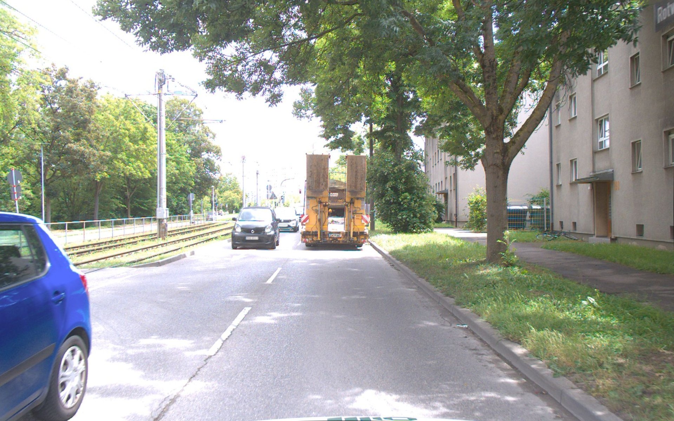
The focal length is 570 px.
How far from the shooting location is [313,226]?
820 inches

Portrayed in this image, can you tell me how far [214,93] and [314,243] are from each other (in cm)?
852

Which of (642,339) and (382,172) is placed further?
(382,172)

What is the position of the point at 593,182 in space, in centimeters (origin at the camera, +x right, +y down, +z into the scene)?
(1018, -96, 2297)

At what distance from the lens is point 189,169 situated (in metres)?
73.9

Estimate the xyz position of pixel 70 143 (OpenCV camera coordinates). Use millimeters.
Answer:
(-19964, -4432, 41531)

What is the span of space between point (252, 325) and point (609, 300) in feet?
16.2

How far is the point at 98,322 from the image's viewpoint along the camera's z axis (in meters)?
4.57

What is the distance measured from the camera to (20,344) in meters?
3.31

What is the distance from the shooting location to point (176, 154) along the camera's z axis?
72.4m

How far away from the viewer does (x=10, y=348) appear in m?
3.18

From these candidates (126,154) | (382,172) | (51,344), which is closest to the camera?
(51,344)

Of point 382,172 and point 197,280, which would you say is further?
point 382,172

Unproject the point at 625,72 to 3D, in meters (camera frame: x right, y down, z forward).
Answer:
(9.90, -4.49, 19.86)

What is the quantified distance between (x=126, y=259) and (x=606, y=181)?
18.3 meters

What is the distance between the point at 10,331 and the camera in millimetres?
3204

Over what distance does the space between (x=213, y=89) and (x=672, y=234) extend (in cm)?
1371

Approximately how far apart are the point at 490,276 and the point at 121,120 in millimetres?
46006

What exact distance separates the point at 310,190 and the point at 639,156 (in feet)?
37.4

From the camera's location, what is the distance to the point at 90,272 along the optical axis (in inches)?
177

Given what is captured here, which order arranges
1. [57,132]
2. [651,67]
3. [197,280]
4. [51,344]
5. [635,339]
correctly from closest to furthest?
1. [51,344]
2. [635,339]
3. [197,280]
4. [651,67]
5. [57,132]

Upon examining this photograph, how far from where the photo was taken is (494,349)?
6338mm
